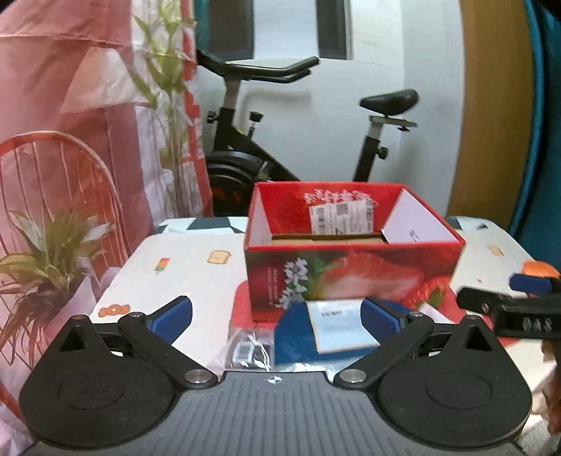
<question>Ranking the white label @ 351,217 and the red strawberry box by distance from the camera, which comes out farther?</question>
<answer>The white label.</answer>
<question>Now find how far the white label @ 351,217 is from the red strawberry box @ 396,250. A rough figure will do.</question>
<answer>9 inches.</answer>
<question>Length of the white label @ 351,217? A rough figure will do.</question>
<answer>5 inches.</answer>
